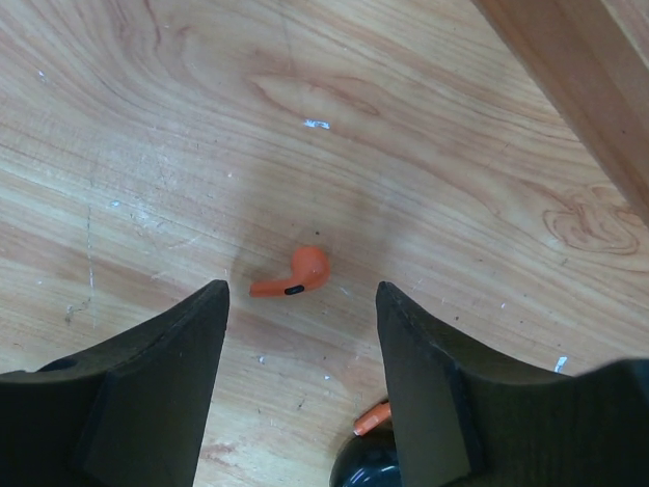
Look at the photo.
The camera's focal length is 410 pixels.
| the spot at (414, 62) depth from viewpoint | 145 mm. |
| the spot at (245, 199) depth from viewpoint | 153 mm. |
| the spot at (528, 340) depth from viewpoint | 179 mm. |
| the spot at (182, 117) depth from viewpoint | 144 mm. |
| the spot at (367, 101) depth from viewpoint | 147 mm. |
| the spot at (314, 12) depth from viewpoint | 138 mm. |
